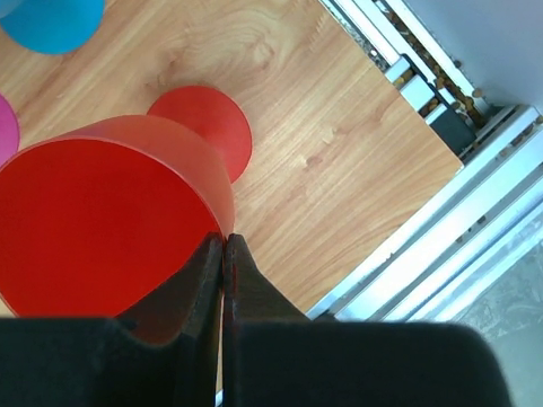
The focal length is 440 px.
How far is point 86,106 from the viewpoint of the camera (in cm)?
29.8

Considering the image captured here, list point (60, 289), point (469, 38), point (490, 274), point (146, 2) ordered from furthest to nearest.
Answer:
point (490, 274)
point (469, 38)
point (146, 2)
point (60, 289)

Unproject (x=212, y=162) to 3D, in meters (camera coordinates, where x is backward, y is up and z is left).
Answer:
(-0.163, 0.015, 0.022)

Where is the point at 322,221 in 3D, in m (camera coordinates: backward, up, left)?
(-0.337, -0.013, -0.038)

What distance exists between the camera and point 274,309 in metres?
0.085

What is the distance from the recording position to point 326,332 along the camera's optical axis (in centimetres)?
3.4

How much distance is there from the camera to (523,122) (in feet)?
1.106

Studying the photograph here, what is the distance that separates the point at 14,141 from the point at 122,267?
17.9 centimetres

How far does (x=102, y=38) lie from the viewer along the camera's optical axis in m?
0.289

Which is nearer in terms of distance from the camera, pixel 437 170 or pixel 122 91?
pixel 122 91

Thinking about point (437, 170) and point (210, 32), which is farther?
point (437, 170)

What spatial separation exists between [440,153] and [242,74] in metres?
0.158

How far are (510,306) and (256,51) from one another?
0.286 meters

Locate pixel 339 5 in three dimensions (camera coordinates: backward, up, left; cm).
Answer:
(-32.4, 14.8, -5.0)

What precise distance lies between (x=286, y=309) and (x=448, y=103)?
1.018 feet

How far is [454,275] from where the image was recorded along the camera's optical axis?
0.360 m

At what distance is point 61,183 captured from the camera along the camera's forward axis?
166 millimetres

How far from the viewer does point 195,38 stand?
11.63 inches

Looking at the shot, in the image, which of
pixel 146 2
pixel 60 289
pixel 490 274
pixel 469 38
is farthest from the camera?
pixel 490 274

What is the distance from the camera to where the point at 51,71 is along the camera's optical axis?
290mm

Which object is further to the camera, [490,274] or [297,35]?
[490,274]

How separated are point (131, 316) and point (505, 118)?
355 millimetres

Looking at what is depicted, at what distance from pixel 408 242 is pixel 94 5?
28.8 centimetres
